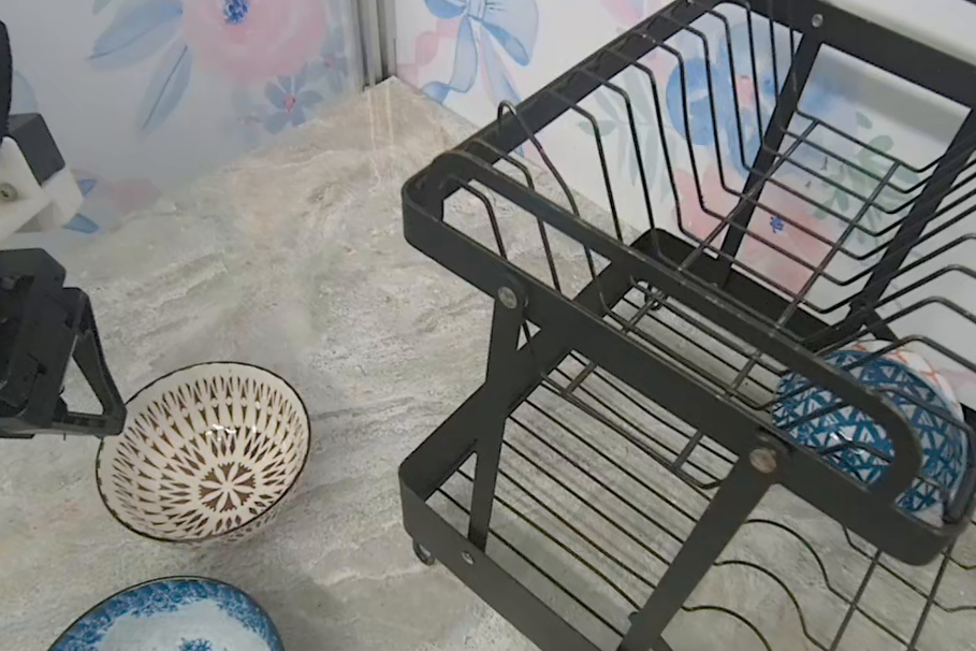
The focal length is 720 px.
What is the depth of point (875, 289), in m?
0.453
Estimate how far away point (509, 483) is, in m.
0.484
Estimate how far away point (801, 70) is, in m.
0.406
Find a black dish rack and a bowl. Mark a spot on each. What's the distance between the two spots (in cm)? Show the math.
Black dish rack: pixel (872, 650), depth ~ 41.9 cm
Bowl: pixel (200, 467), depth ~ 45.3 cm
Offset across the image ~ 41.7 cm
Depth offset = 45.3 - 41.9 = 3.4 cm
Straight-line distance = sqrt(offset across the image**2 + depth offset**2) = sqrt(41.7**2 + 3.4**2) = 41.8 cm
